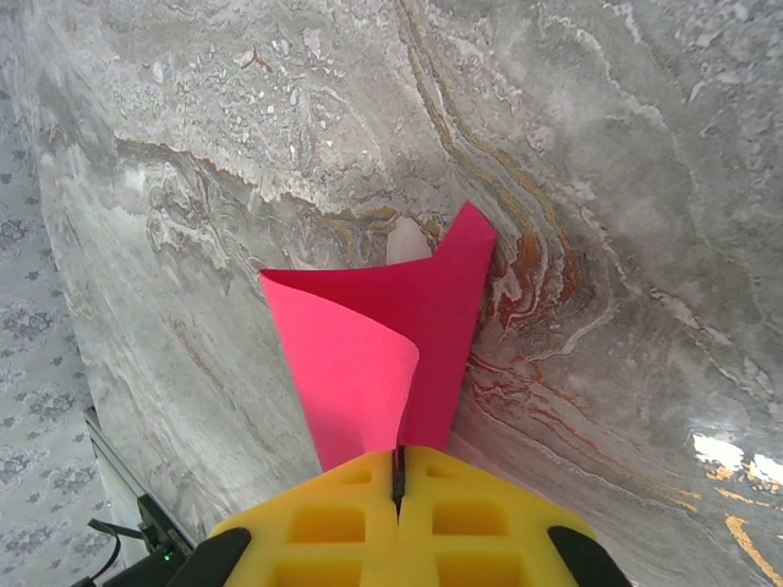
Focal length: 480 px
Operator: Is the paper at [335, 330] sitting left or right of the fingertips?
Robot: Confirmed: left.
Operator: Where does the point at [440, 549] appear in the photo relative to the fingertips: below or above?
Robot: The point at [440, 549] appears below the fingertips in the photo.
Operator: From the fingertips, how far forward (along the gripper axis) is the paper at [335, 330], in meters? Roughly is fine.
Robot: Roughly 0.03 m ahead of the tips.
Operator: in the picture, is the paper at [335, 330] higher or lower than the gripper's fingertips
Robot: The paper at [335, 330] is higher in the picture.
